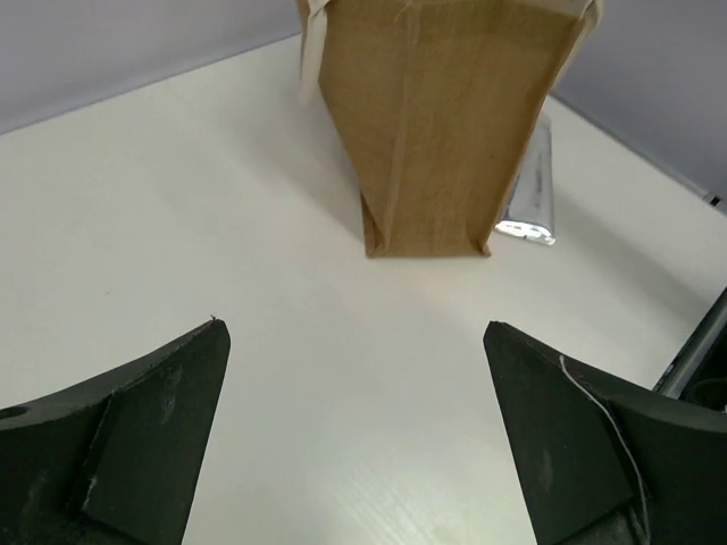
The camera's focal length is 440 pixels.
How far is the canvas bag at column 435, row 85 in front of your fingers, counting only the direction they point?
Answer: About 27.4 centimeters
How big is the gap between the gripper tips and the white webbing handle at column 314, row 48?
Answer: About 33.5 centimeters
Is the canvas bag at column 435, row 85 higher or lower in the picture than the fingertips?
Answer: Higher
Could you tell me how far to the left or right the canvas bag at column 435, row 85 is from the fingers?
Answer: Right: 5.8 centimeters
